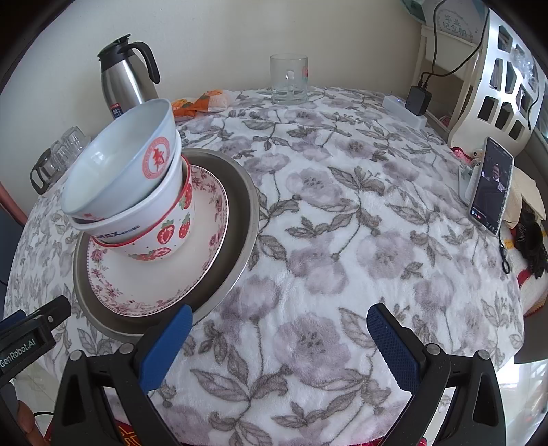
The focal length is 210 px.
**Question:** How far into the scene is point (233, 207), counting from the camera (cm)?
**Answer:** 19.0 centimeters

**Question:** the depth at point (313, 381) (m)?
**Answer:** 0.157 meters

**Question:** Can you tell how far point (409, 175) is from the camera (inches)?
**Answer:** 10.6 inches

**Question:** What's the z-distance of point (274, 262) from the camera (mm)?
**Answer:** 216 millimeters

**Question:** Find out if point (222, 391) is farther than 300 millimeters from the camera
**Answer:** no

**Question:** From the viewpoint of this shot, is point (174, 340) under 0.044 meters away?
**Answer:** no

